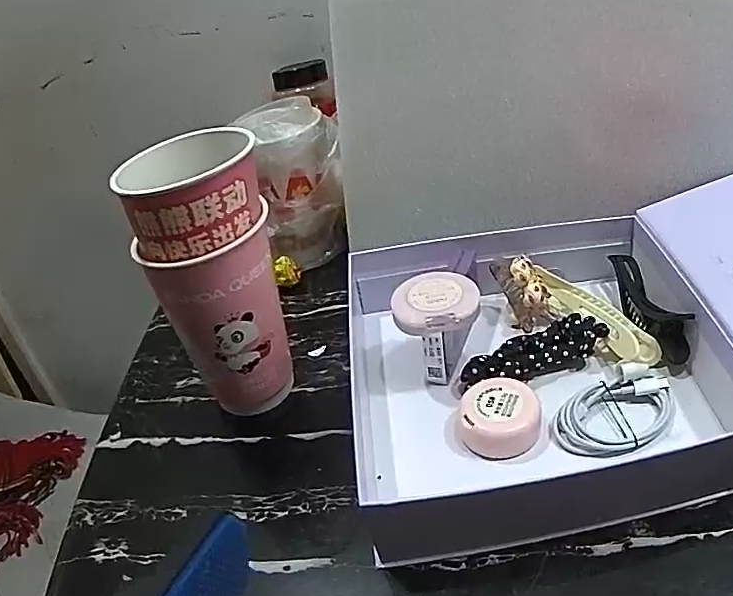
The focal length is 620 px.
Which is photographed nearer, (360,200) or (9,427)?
(360,200)

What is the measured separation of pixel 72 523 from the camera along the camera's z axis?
356 millimetres

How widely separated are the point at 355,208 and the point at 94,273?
1.632 ft

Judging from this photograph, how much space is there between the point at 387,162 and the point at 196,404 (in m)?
0.232

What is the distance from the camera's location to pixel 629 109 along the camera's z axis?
1.336 feet

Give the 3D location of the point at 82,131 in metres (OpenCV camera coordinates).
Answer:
(-0.364, -0.209, 0.695)

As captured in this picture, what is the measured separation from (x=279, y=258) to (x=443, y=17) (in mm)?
235

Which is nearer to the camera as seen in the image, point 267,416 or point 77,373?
point 267,416

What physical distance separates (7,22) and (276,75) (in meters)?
0.382

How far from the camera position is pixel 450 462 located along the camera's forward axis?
0.343 m

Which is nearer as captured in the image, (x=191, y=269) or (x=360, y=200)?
(x=191, y=269)

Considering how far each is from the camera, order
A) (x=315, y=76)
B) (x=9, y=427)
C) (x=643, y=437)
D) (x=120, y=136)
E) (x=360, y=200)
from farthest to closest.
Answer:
(x=9, y=427) > (x=120, y=136) > (x=315, y=76) > (x=360, y=200) > (x=643, y=437)

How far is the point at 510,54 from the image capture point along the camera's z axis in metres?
0.411

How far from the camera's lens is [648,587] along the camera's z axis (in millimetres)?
256

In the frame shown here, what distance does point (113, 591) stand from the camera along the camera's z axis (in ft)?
1.016

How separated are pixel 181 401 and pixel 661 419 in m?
0.328

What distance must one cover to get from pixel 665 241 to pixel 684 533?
0.674ft

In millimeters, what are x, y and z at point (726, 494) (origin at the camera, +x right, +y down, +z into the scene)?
(197, 109, 285)

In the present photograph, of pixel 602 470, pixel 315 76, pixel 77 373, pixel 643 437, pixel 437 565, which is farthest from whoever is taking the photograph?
pixel 77 373

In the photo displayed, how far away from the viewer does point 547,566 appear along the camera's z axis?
0.918ft

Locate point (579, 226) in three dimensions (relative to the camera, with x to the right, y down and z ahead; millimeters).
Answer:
(155, -54, 430)

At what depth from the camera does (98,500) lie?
36.7 cm

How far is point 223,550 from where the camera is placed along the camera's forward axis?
0.341 ft
